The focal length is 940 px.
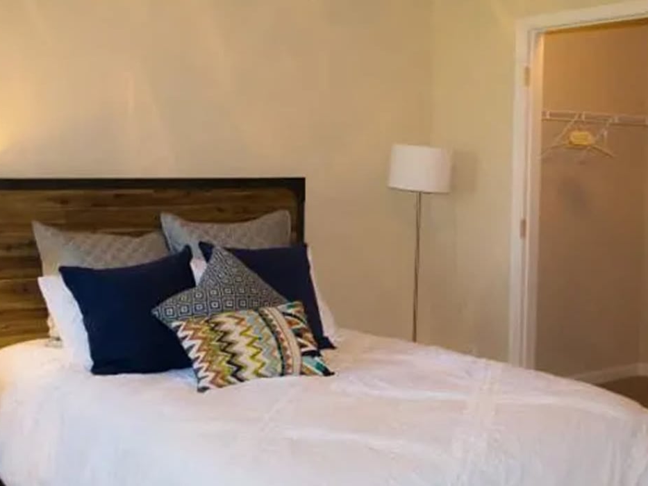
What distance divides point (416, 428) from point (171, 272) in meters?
1.26

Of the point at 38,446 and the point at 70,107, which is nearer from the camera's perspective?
the point at 38,446

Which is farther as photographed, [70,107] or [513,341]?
[513,341]

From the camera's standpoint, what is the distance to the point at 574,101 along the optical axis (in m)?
5.50

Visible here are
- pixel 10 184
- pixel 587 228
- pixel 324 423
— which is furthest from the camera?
pixel 587 228

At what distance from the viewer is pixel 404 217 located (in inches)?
198

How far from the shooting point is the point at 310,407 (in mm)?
2722

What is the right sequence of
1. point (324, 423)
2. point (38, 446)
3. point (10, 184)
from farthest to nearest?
point (10, 184)
point (38, 446)
point (324, 423)

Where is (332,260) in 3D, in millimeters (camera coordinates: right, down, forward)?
(42, 90, 4766)

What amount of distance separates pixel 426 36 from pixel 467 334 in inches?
63.3

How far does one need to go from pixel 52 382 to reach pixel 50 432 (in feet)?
0.69

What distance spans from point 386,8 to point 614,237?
6.92 feet

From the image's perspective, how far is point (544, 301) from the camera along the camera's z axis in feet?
18.1

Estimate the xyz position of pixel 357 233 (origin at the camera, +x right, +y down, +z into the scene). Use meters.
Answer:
(0.17, -0.05, 4.84)

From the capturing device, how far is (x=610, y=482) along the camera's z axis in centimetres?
259

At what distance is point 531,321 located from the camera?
4748 millimetres

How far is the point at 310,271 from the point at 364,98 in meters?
1.36

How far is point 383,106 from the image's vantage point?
488 centimetres

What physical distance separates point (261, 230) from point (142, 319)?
0.92 metres

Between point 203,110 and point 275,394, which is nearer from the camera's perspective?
point 275,394

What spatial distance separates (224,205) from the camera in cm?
425

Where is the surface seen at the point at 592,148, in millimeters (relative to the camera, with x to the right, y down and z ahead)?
(1603, -561, 5607)

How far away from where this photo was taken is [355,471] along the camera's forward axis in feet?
7.22
